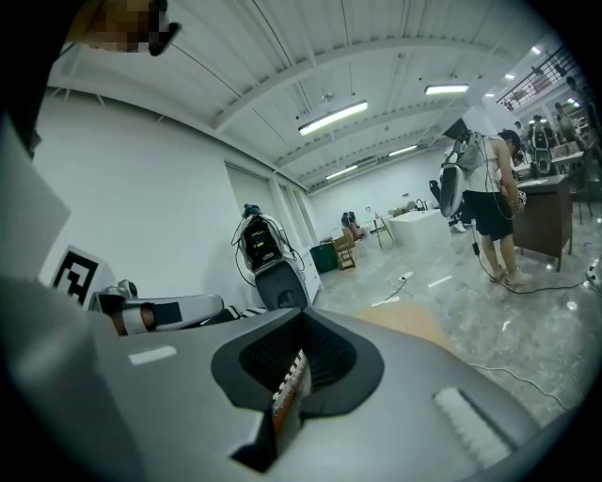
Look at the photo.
Let me know the depth of the spot at column 207, row 253. Report lengths in feet. Answer in a sentence.
=> The spot at column 207, row 253 is at a depth of 3.7 ft.
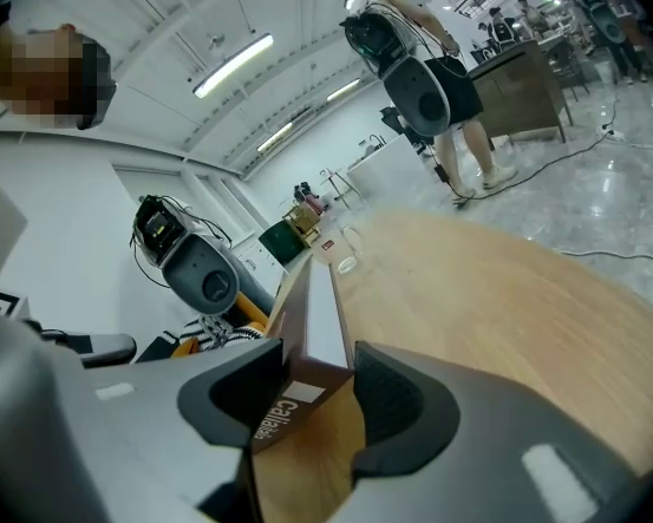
Let me know the depth of the spot at column 275, row 268. Report lengths in feet. Answer in a sentence.
=> The spot at column 275, row 268 is at a depth of 6.5 ft.
